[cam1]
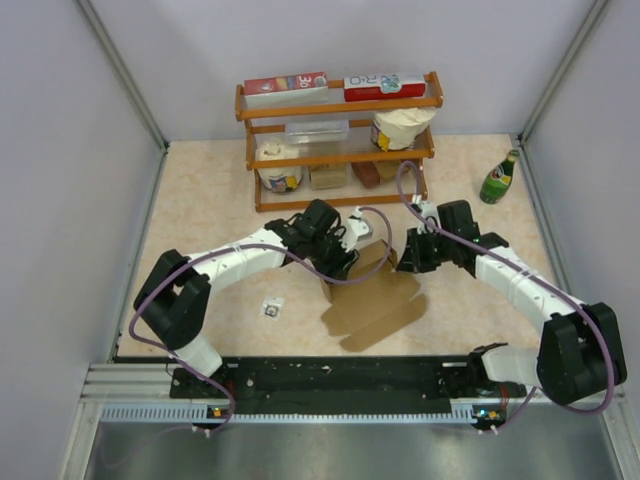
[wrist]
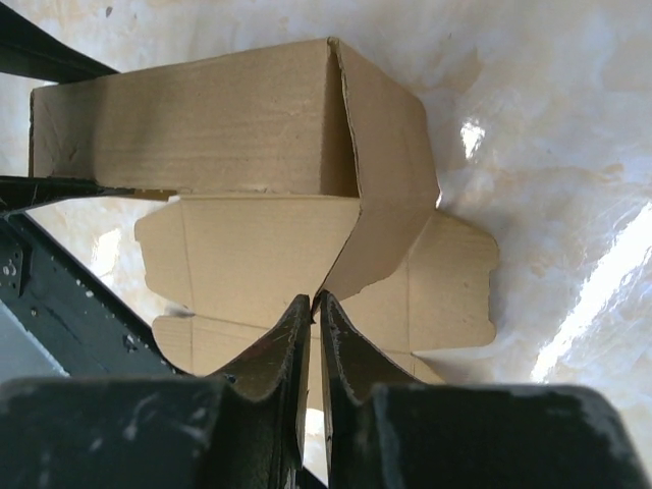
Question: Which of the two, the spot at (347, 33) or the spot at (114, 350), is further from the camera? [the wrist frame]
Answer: The spot at (114, 350).

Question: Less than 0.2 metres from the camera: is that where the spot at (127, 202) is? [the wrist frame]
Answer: Nope.

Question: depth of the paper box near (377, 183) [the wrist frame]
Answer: About 0.145 metres.

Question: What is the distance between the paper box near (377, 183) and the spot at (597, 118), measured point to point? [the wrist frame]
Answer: About 0.104 metres.

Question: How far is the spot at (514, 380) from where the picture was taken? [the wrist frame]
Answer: About 0.207 metres.

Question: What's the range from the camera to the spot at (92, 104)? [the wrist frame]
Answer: About 0.181 metres.

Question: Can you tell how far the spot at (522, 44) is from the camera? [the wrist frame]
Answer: About 0.174 metres.

